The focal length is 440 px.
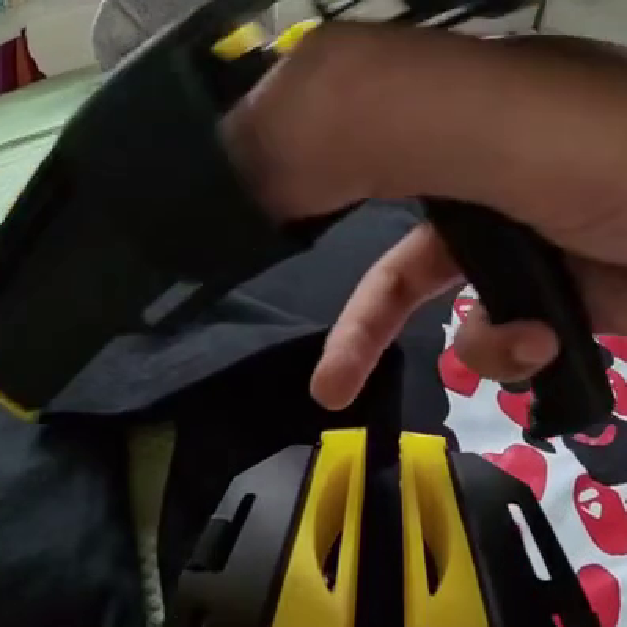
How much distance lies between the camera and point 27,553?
0.454 ft

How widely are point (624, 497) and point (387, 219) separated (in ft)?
0.929

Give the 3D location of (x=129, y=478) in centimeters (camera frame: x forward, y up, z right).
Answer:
(18.2, -6.8, -8.5)

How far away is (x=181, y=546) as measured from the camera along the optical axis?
6.22 inches

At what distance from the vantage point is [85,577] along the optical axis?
0.138m

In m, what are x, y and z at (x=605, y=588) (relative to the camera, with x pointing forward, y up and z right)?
(0.146, -0.121, 0.137)

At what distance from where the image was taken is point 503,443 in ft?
0.712

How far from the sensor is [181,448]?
194 millimetres

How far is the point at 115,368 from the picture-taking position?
0.707 feet

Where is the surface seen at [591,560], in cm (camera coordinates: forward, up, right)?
(15.9, -11.1, 13.4)

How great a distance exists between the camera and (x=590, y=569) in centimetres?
15.5

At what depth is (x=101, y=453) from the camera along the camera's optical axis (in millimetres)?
181

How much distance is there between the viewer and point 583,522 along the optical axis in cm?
17.5

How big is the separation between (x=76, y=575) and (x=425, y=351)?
0.222 meters
